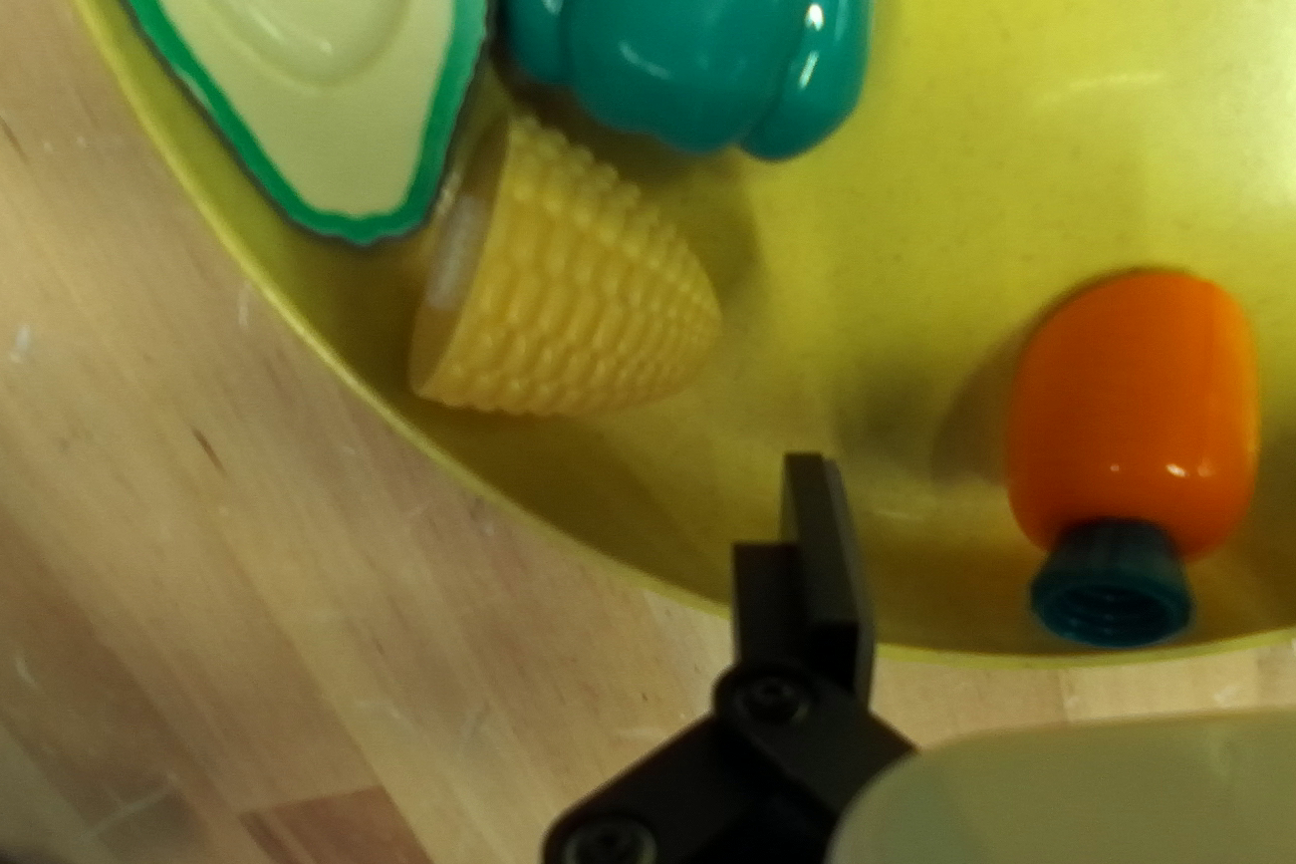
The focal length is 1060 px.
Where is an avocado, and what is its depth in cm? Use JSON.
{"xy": [323, 70], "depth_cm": 12.6}
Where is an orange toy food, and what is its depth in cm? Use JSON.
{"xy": [1139, 411], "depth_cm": 14.5}
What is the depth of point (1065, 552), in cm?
14.9
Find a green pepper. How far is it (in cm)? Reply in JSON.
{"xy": [694, 40], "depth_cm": 11.9}
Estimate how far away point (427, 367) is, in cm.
13.5
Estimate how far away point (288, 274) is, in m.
0.139
